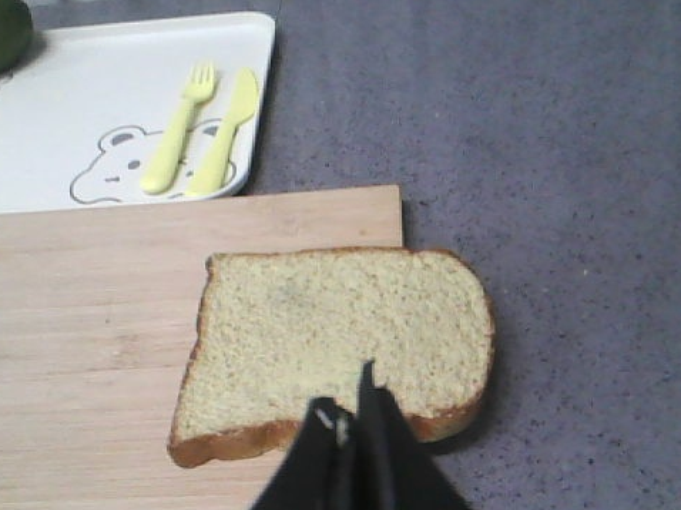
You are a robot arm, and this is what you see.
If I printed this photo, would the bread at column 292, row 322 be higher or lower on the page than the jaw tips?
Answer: Higher.
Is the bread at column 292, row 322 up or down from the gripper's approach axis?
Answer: Down.
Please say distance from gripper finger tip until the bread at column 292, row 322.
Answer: 22.0 cm.
